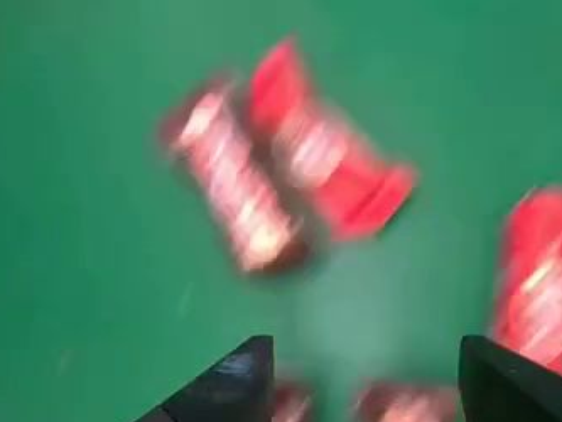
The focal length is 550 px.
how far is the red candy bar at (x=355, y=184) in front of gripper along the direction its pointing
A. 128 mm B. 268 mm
A
